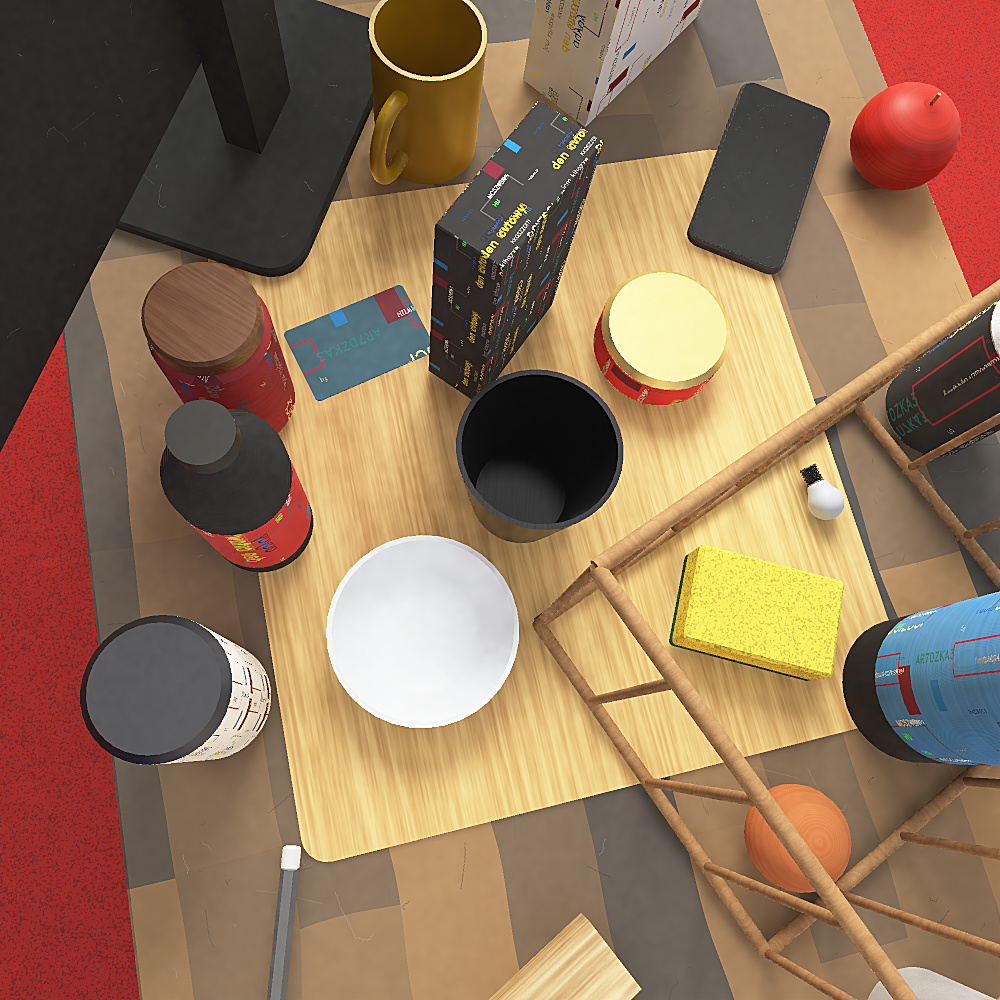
**Question:** what is distance of the ball at (811, 826) to the camera
Give it in inches. Just the number.
**Answer:** 18.1

**Question:** What's the depth to the mug at (425, 103) in inches? Just the number.
**Answer:** 20.9

**Question:** What's the camera-distance offset of the cup at (537, 454) beyond the point at (316, 961) in inches? Just the number.
**Answer:** 3.4

**Question:** Is the bowl at (422, 631) located more distant from the camera compared to the point at (842, 187)?
**Answer:** nope

**Question:** Figure out whether the point at (734, 416) or the point at (502, 681) is nearer the camera.
**Answer:** point at (502, 681)

**Question:** With the point at (496, 217) as zero, what's the depth of the point at (650, 371) in inches? Just the number.
**Answer:** 5.3

**Question:** Along the viewing direction, how far away is the point at (60, 431) in inches? Just the number.
**Answer:** 55.8

